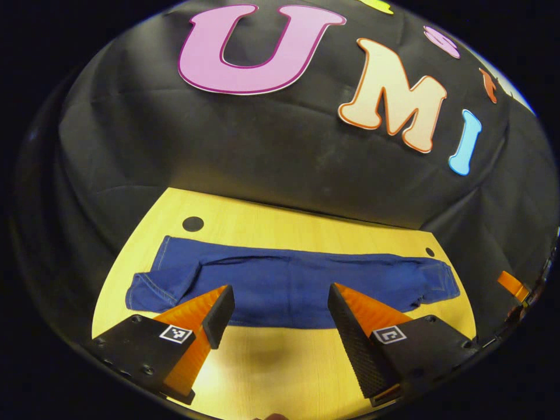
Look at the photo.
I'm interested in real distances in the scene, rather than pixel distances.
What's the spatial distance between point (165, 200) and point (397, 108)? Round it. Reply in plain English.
Point (165, 200) and point (397, 108) are 67 centimetres apart.
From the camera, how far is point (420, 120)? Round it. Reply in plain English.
The range from the camera to point (420, 120) is 32 centimetres.
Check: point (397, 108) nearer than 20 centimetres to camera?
no
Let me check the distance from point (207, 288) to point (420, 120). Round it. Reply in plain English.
Taking depth into account, point (207, 288) and point (420, 120) are 65 centimetres apart.
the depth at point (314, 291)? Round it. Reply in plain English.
From the lens, point (314, 291) is about 35 centimetres away.
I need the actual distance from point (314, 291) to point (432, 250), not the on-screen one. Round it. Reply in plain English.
The distance separating point (314, 291) and point (432, 250) is roughly 62 centimetres.
